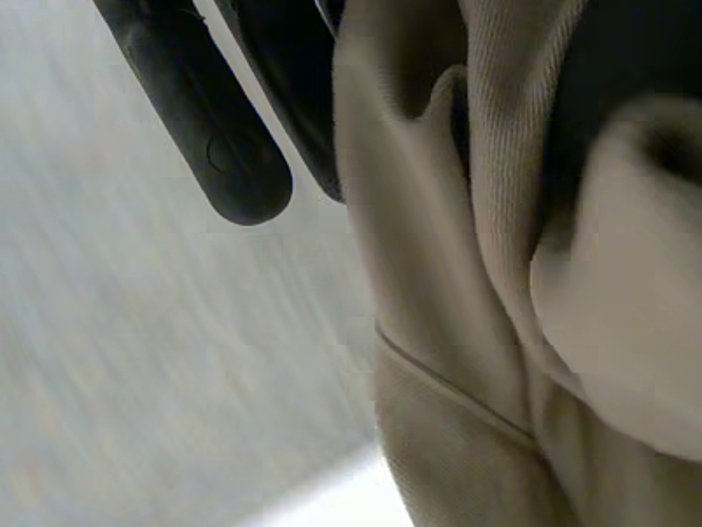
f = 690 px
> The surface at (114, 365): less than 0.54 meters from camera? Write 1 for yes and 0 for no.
0
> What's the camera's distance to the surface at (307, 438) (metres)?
0.765
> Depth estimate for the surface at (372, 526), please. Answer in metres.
0.544
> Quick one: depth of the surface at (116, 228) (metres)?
0.699
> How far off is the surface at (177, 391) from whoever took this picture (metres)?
0.726
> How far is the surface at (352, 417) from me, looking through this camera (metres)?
0.782
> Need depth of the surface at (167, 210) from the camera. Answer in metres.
0.712
